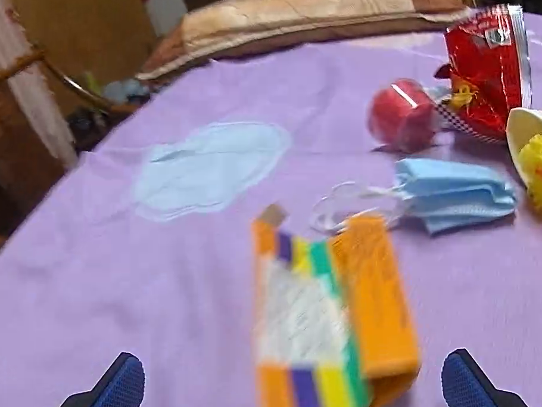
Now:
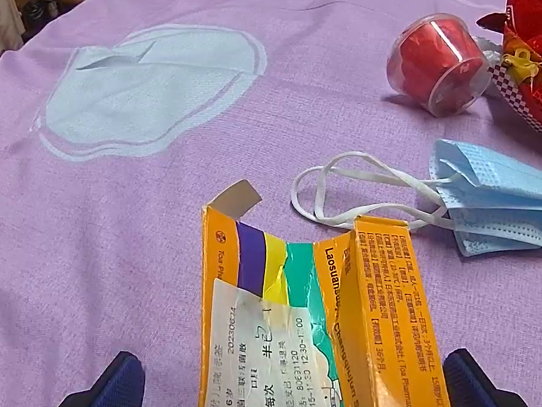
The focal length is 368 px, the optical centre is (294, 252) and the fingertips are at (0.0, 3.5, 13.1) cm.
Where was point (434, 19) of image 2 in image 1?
[393, 82]
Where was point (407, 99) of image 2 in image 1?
[389, 146]
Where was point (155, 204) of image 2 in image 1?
[225, 239]
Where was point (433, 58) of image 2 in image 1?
[394, 111]
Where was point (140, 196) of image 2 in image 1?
[214, 236]
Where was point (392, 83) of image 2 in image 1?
[376, 137]
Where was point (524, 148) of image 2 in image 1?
[478, 157]
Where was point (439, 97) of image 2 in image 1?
[406, 138]
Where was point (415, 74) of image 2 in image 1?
[385, 126]
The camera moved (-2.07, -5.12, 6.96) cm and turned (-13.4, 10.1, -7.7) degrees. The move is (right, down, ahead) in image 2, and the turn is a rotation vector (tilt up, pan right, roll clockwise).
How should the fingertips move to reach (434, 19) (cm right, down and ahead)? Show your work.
Match in image 1: (393, 82)
Lens distortion: too large to triangulate
Estimated depth ≈ 15.2 cm
Right of the camera ≈ 7.2 cm
Down from the camera ≈ -12.0 cm
Offset = (right, down, depth) - fingertips = (7.2, -12.0, 15.2) - (0.0, 3.5, 13.1) = (7.2, -15.5, 2.1) cm
Would closing now pinch that exact spot? no
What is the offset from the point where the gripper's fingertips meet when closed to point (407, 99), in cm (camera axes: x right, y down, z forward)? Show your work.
Match in image 1: (389, 146)
Lens distortion: noticeable, but triangulation still works here
Without the rotation = (389, 146) rotated by (13.4, -10.1, 7.7) degrees = (348, 61)
Shift in x = 348 - 407 = -59 px
Pixels from centre = 348 - 294 = 54 px
Depth = (focal length · move right - pixels from centre · move ahead) / shift = (368 · (-2.07) - 54 · 6.96) / (-59) = (-761.76 - 375.84) / (-59) = -1137.6 / (-59) = 19.3 cm
Right of the camera ≈ 6.5 cm
Down from the camera ≈ -8.9 cm
Offset = (right, down, depth) - fingertips = (6.5, -8.9, 19.3) - (0.0, 3.5, 13.1) = (6.5, -12.4, 6.2) cm
Would closing now pinch that exact spot? no
